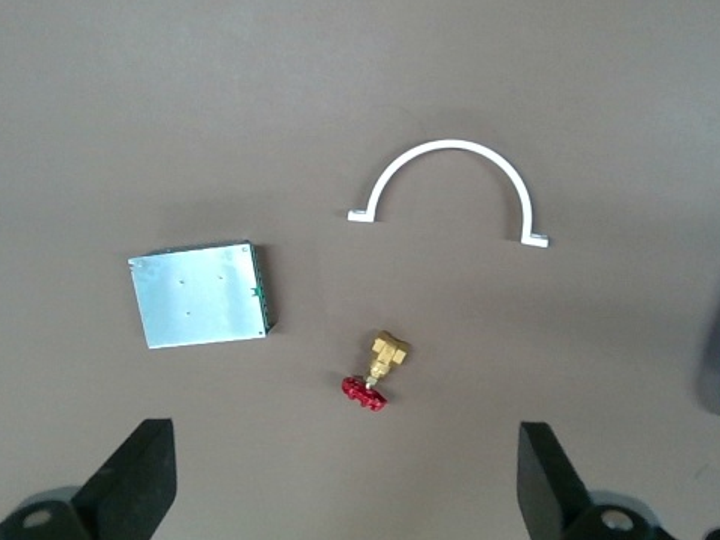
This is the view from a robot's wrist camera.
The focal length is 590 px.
<question>Give me the range from the camera to the white curved clip at x=533, y=240. Roughly is fine.</question>
<answer>Approximately 57 centimetres.</answer>
<question>what sideways move puts the gripper in line with the white curved clip at x=533, y=240? Roughly is fine.</question>
<answer>Roughly 16 centimetres right.</answer>
